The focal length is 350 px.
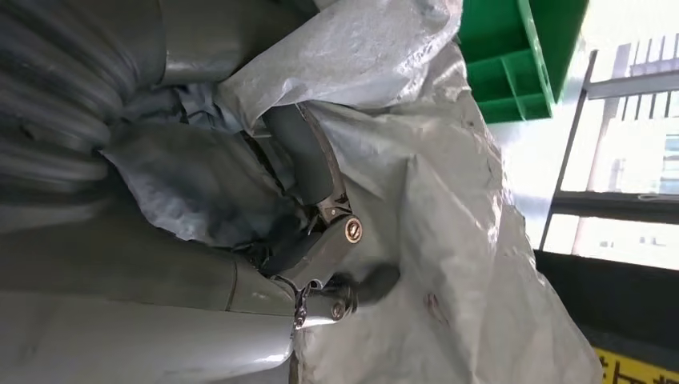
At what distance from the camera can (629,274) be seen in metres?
0.182

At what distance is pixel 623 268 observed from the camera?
186 mm

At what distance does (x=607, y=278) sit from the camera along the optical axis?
7.36 inches

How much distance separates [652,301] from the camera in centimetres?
17.0

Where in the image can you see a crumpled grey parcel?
(448,241)

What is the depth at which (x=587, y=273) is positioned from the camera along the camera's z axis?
19.4 cm

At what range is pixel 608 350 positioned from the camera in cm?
16.9
